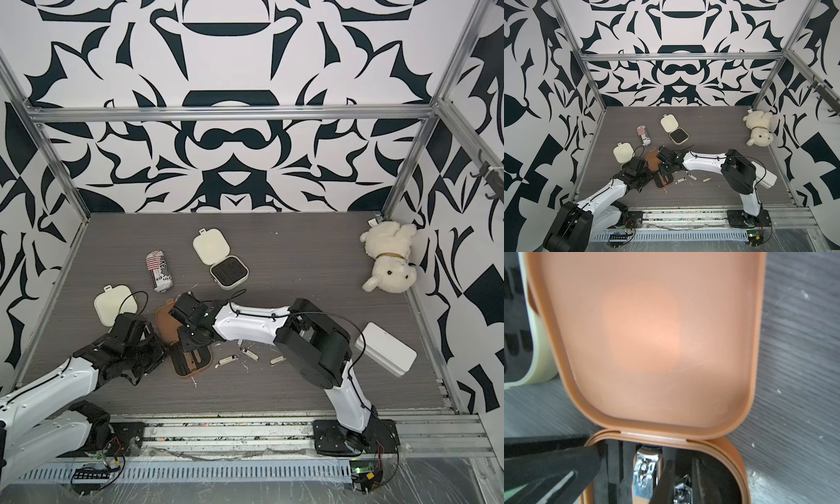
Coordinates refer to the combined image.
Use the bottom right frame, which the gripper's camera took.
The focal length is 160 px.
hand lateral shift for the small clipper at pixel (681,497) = left 0.5 cm
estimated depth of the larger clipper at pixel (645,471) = 9.5 cm
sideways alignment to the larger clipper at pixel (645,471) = left 2.7 cm
